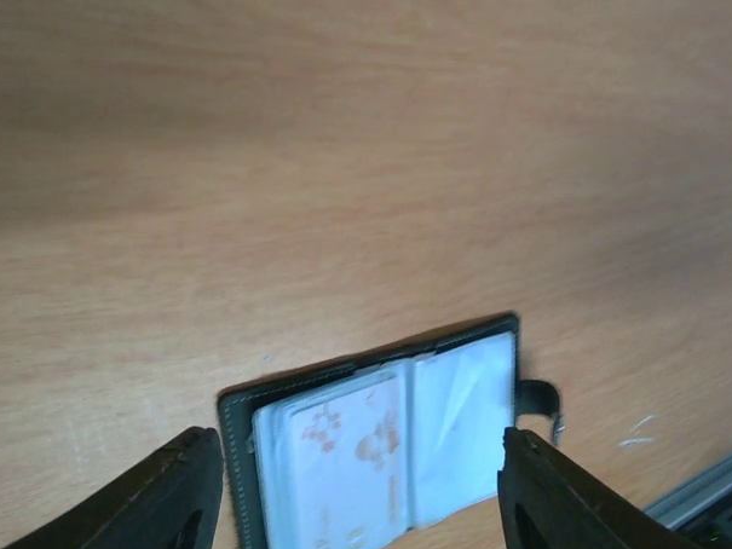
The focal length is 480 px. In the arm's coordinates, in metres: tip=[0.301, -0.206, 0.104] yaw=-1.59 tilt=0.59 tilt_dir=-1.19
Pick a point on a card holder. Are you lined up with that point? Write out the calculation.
Card holder: at (534, 396)
Spot straight below the gripper: (226, 326)
Offset right in the image ≈ 0.159 m
Offset up in the image ≈ -0.061 m
Image right, in the arm's axes = (cos(yaw), sin(yaw)) = (cos(-1.59), sin(-1.59)) = (-0.019, -1.000)
Image up, in the arm's axes = (-sin(yaw), cos(yaw)) = (1.000, -0.019)
Move = offset right · image right + offset up · image up = 0.159 · (-0.019, -1.000) + (-0.061) · (1.000, -0.019) = (-0.064, -0.158) m
Goal = tip + move = (0.301, -0.206) + (-0.064, -0.158) = (0.237, -0.364) m
Distance to move = √((-0.064)² + (-0.158)²) = 0.170 m
Lined up (within 0.02 m)? 0.170 ≥ 0.02, so no
